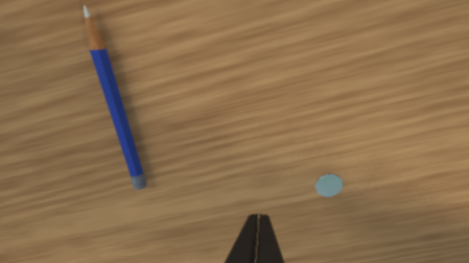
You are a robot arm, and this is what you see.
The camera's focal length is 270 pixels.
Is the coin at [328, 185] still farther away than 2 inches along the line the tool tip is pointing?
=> yes
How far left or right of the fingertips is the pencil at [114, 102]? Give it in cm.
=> 10.1 centimetres left
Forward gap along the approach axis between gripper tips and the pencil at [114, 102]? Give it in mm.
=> about 57 millimetres
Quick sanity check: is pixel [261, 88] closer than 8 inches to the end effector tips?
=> yes
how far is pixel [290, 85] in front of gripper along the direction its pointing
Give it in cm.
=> about 7.0 centimetres
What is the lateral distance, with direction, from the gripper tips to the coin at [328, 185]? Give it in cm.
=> 5.4 centimetres right
